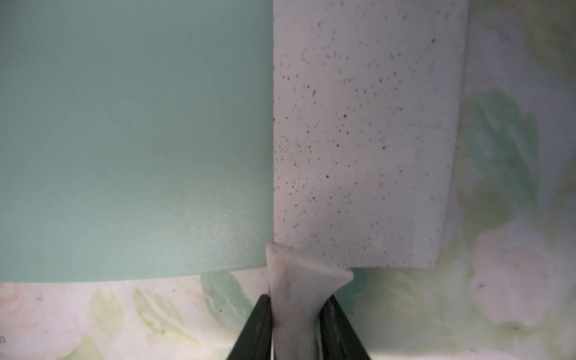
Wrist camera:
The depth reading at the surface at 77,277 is 0.107 m.
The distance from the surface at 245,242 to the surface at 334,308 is 0.045 m.
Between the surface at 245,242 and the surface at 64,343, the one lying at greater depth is the surface at 64,343.
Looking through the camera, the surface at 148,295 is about 0.108 m away.
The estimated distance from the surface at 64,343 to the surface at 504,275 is 0.235 m.
